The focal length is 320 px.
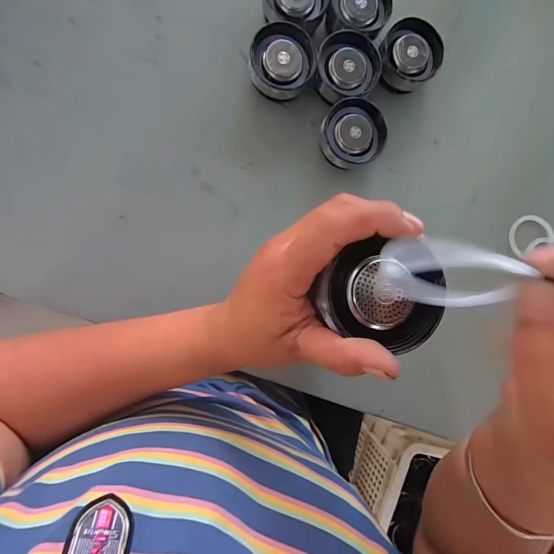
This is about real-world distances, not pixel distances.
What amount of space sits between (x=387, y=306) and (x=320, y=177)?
22.0 cm

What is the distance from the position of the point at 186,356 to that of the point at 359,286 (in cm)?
12.9

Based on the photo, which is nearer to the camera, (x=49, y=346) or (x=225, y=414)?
(x=49, y=346)

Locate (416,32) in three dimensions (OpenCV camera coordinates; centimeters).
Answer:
(15.0, -26.3, 34.2)

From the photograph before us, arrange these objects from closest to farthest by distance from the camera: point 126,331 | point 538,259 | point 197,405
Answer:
1. point 538,259
2. point 126,331
3. point 197,405

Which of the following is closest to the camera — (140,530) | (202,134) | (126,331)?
(140,530)

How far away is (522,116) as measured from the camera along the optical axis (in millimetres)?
388

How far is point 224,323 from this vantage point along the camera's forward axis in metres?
0.214

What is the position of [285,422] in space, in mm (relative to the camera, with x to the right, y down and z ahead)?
(9, 164, 359)

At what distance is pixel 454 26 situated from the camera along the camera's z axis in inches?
14.80

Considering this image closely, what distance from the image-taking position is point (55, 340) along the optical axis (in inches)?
9.47

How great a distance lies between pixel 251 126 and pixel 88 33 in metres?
0.187

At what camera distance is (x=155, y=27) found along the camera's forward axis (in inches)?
13.45

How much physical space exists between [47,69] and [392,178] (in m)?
0.379

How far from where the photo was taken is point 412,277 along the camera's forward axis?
17.8 centimetres

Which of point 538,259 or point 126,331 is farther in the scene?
point 126,331

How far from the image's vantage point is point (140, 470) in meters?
0.185

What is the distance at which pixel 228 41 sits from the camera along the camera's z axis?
348 mm

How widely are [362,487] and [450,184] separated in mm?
746

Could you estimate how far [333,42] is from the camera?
33.0 cm

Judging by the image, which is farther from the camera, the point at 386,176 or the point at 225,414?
the point at 386,176

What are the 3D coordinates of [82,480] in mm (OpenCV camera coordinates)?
(-110, 116, 180)

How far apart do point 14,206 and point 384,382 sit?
431mm
